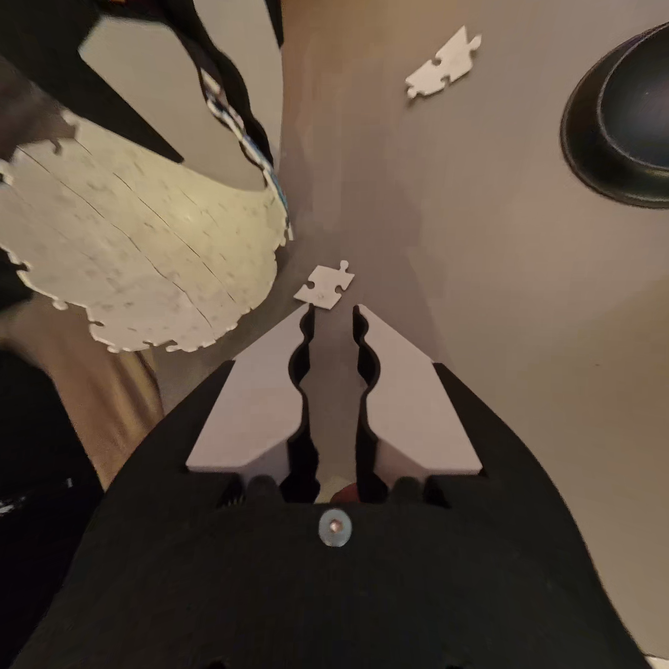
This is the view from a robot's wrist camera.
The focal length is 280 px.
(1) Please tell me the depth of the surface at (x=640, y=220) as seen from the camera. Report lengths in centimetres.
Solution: ~13.5 cm
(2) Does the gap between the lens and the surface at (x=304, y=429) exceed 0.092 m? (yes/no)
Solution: no
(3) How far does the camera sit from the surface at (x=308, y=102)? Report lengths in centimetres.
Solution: ~20.2 cm
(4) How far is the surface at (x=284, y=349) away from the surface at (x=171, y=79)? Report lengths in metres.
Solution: ~0.100 m
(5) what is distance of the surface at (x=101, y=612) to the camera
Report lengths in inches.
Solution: ~1.6 in
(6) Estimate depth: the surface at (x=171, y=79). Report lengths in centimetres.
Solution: ~9.6 cm
